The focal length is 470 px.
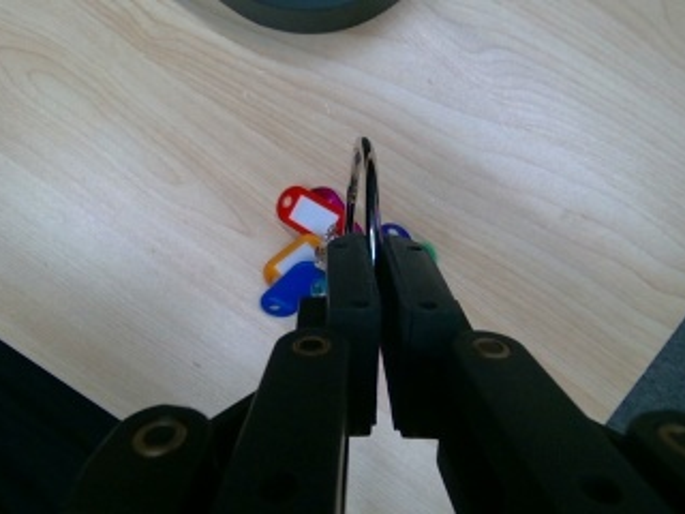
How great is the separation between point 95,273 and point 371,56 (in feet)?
0.645

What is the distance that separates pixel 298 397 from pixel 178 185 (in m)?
0.222

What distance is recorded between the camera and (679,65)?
0.252 m

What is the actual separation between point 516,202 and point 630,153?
6.7 centimetres

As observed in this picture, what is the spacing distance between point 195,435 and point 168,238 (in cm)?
22.1

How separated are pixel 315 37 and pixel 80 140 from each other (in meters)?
0.143

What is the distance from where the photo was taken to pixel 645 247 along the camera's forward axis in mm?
260

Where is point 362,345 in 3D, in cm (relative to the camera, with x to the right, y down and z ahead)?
(0.3, 1.5, 7.9)

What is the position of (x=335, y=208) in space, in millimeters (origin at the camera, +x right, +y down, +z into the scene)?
(-4, -26, 254)

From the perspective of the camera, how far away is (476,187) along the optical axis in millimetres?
257

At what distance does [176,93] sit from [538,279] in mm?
226

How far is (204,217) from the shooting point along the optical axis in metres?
0.259

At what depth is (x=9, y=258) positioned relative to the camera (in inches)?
10.35

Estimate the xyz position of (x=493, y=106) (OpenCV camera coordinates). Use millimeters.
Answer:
(82, -82, 254)

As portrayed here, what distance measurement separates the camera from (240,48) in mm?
252

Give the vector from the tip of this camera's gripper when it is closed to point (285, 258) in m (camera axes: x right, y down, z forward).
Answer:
(-0.038, -0.006, 0.142)

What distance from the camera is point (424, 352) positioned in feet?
0.257

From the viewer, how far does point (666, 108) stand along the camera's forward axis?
0.254 metres

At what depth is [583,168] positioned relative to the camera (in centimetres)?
25.6

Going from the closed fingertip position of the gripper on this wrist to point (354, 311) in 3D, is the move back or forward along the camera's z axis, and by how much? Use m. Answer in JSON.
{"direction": "back", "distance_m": 0.035}

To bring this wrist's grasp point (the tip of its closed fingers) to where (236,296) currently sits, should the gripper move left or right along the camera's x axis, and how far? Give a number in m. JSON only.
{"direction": "left", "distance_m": 0.067}

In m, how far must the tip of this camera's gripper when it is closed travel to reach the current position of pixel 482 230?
0.164
